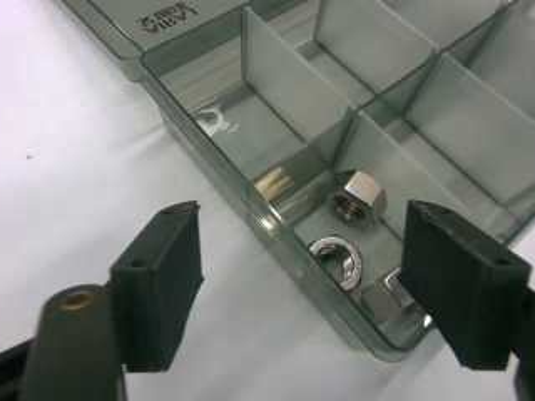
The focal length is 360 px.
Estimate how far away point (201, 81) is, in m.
0.176
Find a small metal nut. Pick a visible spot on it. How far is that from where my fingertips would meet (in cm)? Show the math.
Where the fingertips would meet: pixel (304, 224), depth ≈ 11.4 cm
Small metal nut: pixel (356, 192), depth ≈ 13.6 cm
Ahead = object depth − fingertip depth = 13.6 − 11.4 = 2.2 cm
Right of the fingertips ≈ 2.1 cm
Down from the fingertips ≈ -1.0 cm
Total distance = √(ahead² + right² + down²) = √(2.2² + 2.1² + (-1.0)²) = 3.2 cm
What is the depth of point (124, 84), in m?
0.175
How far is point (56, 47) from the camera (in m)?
0.181
